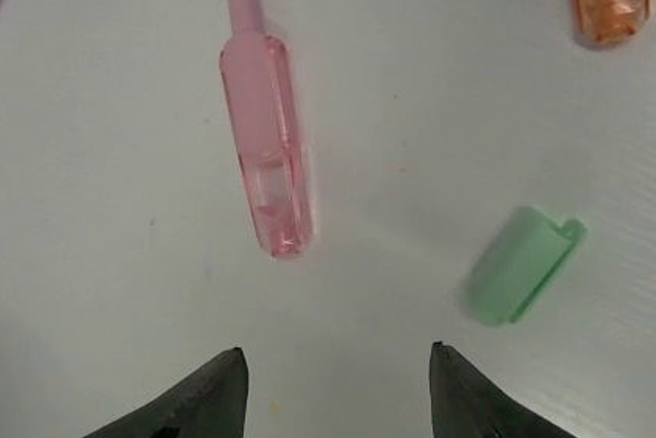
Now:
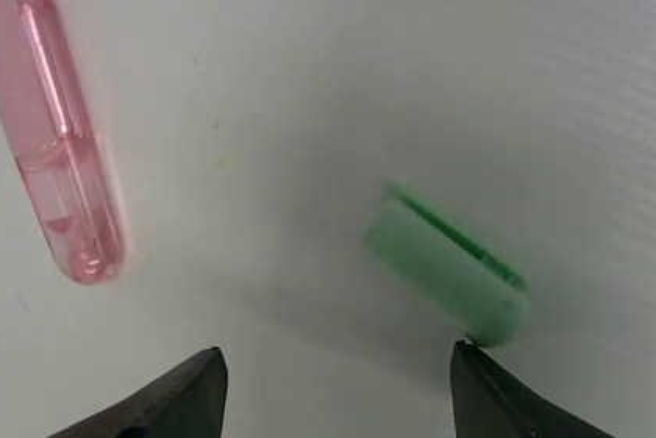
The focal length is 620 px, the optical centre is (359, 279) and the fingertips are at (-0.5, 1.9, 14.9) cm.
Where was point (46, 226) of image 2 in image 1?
[256, 210]
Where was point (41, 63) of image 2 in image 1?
[275, 90]
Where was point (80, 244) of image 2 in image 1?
[280, 227]
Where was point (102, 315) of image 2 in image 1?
[288, 282]
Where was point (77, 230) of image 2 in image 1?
[281, 216]
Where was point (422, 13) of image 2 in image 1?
[575, 76]
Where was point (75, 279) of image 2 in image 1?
[272, 253]
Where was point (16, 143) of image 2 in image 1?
[242, 147]
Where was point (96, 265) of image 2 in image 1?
[288, 244]
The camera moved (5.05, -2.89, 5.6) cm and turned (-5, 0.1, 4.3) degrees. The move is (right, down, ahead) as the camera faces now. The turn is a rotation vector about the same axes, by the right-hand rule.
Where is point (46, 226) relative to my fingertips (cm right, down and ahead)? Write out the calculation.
Same point in image 1: (256, 210)
Lens distortion: small
Without the rotation = (256, 210) rotated by (5, -0.1, -4.3) degrees = (247, 163)
Parallax in x = 247 − 46 = 201 px
Pixels from centre = 247 − 359 = -112 px
Depth = (focal length × move right − pixels from centre × move ahead) ÷ parallax = (620 × 5.05 − (-112) × 5.6) ÷ 201 = (3131 − (-627.2)) ÷ 201 = 3758.2 ÷ 201 = 18.7 cm
Right of the camera = (x − centre x) × depth ÷ focal length = (46 − 359) × 18.7 ÷ 620 = -9.4 cm
Down from the camera = (y − centre y) × depth ÷ focal length = (226 − 279) × 18.7 ÷ 620 = -1.6 cm
Offset = (right, down, depth) − fingertips = (-9.4, -1.6, 18.7) − (-0.5, 1.9, 14.9) = (-8.9, -3.5, 3.8) cm
Between the fingers? no
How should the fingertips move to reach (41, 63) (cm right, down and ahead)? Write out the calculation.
Same point in image 1: (275, 90)
Lens distortion: small
Without the rotation = (275, 90) rotated by (5, -0.1, -4.3) degrees = (255, 36)
Parallax in x = 255 − 41 = 214 px
Pixels from centre = 255 − 359 = -104 px
Depth = (focal length × move right − pixels from centre × move ahead) ÷ parallax = (620 × 5.05 − (-104) × 5.6) ÷ 214 = (3131 − (-582.4)) ÷ 214 = 3713.4 ÷ 214 = 17.4 cm
Right of the camera = (x − centre x) × depth ÷ focal length = (41 − 359) × 17.4 ÷ 620 = -8.9 cm
Down from the camera = (y − centre y) × depth ÷ focal length = (63 − 279) × 17.4 ÷ 620 = -6.1 cm
Offset = (right, down, depth) − fingertips = (-8.9, -6.1, 17.4) − (-0.5, 1.9, 14.9) = (-8.4, -8.0, 2.5) cm
Between the fingers? no
